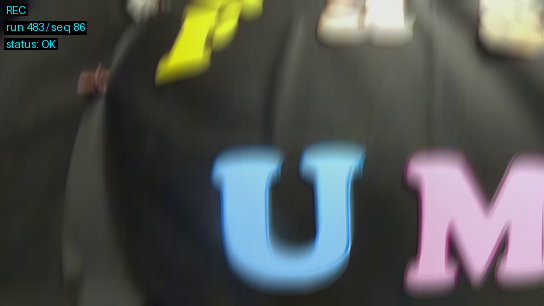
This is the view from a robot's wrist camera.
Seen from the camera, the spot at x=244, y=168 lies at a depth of 67.0 cm.
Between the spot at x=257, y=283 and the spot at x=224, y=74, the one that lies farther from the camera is the spot at x=224, y=74.
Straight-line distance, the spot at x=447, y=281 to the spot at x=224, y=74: 76.1 cm.
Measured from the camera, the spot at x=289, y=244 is 59.6 cm away.
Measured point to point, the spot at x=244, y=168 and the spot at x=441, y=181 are 41.0 cm apart.
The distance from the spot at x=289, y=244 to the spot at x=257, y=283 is 13.4 cm.
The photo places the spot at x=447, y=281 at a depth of 48.3 cm.
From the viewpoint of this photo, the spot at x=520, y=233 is 44.6 cm away.
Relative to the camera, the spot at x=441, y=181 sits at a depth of 53.1 cm.
